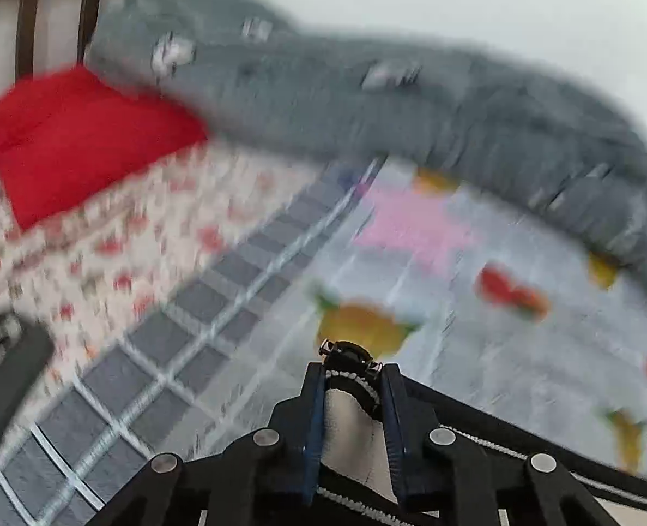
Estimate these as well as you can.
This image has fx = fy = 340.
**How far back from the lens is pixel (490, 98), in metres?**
0.357

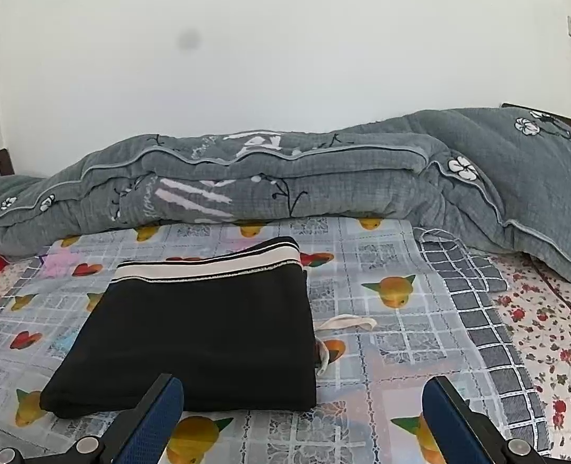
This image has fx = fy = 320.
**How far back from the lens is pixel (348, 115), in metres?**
0.849

